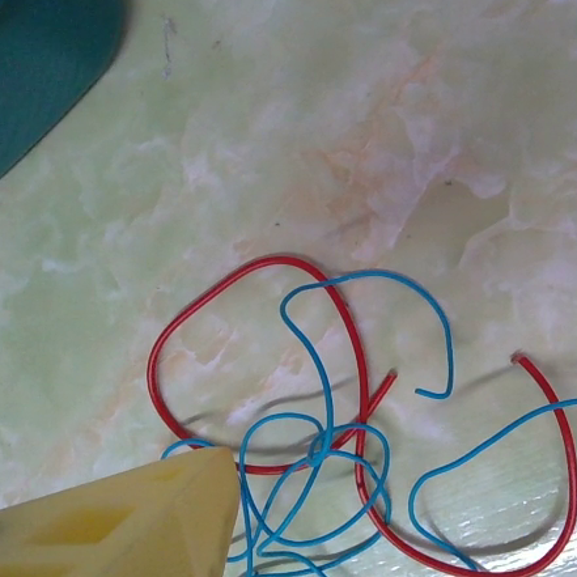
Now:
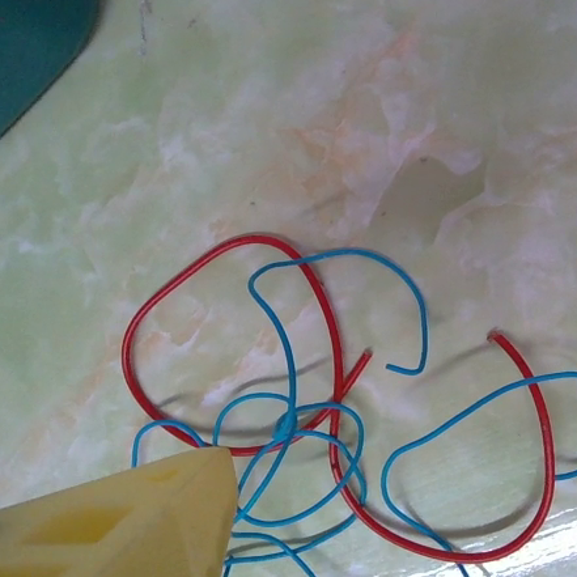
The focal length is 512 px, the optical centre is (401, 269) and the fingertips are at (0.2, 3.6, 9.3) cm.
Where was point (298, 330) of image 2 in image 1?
[324, 350]
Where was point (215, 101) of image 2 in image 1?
[239, 122]
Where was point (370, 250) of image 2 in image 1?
[395, 272]
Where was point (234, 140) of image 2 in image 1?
[259, 161]
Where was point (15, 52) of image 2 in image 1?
[43, 72]
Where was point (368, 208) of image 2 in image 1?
[393, 230]
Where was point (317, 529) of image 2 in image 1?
[342, 546]
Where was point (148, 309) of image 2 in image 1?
[173, 329]
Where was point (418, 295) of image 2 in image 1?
[442, 317]
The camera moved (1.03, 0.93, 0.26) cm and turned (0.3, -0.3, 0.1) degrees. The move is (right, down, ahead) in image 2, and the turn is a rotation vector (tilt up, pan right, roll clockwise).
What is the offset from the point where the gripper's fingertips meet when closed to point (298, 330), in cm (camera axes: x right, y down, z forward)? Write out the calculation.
In image 1: (324, 350)
Lens distortion: small
Corrected for the turn = (324, 350) rotated by (-0.3, 0.3, -0.1) degrees = (327, 353)
Shift in x = 327 - 298 = 29 px
Pixels from centre = 327 - 401 = -74 px
Depth = (focal length * move right - pixels from centre * move ahead) / shift = (512 * 1.03 - (-74) * 0.26) / 29 = (527.36 - (-19.24)) / 29 = 546.6 / 29 = 18.8 cm
Right of the camera = (x - centre x) * depth / focal length = (298 - 401) * 18.8 / 512 = -3.8 cm
Down from the camera = (y - centre y) * depth / focal length = (330 - 269) * 18.8 / 512 = 2.2 cm
Offset = (right, down, depth) - fingertips = (-3.8, 2.2, 18.8) - (0.2, 3.6, 9.3) = (-4.0, -1.4, 9.5) cm
Between the fingers? no
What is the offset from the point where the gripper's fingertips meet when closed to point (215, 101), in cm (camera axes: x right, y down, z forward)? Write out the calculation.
In image 1: (239, 122)
Lens distortion: small
Corrected for the turn = (239, 122) rotated by (-0.3, 0.3, -0.1) degrees = (242, 125)
Shift in x = 242 - 215 = 27 px
Pixels from centre = 242 - 401 = -159 px
Depth = (focal length * move right - pixels from centre * move ahead) / shift = (512 * 1.03 - (-159) * 0.26) / 27 = (527.36 - (-41.34)) / 27 = 568.7 / 27 = 21.1 cm
Right of the camera = (x - centre x) * depth / focal length = (215 - 401) * 21.1 / 512 = -7.7 cm
Down from the camera = (y - centre y) * depth / focal length = (101 - 269) * 21.1 / 512 = -6.9 cm
Offset = (right, down, depth) - fingertips = (-7.7, -6.9, 21.1) - (0.2, 3.6, 9.3) = (-7.9, -10.5, 11.8) cm
Between the fingers? no
